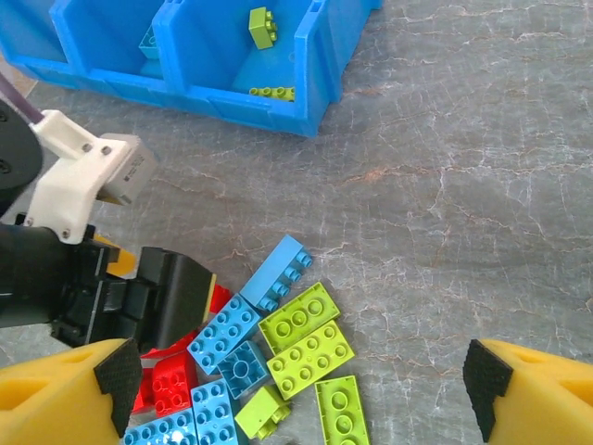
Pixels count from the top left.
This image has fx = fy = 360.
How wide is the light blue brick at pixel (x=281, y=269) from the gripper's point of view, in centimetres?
The width of the light blue brick at pixel (x=281, y=269) is 3.1 cm.
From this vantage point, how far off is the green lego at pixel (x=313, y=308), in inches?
The distance between the lens and the green lego at pixel (x=313, y=308) is 12.0 in.
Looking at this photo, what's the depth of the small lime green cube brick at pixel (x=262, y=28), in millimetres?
Along the camera's viewing axis, the small lime green cube brick at pixel (x=262, y=28) is 414 mm out.
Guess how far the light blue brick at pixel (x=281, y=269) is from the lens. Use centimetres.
In this image, the depth of the light blue brick at pixel (x=281, y=269) is roughly 30.0 cm.
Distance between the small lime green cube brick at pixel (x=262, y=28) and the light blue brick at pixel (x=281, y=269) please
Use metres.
The actual distance between the small lime green cube brick at pixel (x=262, y=28) and the light blue brick at pixel (x=281, y=269) is close to 0.286 m.
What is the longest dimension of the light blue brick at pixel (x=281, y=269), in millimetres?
The maximum extent of the light blue brick at pixel (x=281, y=269) is roughly 62 mm.
